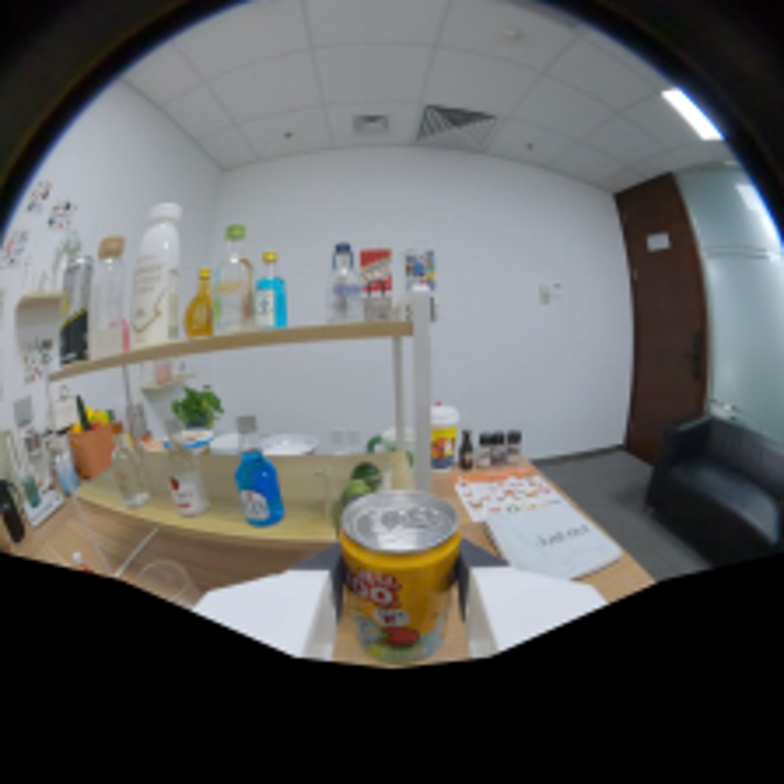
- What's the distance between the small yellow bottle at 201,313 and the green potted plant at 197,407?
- Roughly 125.6 cm.
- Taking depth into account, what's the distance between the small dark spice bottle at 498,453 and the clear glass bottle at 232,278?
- Roughly 66.4 cm.
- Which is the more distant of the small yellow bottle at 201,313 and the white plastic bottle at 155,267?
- The small yellow bottle.
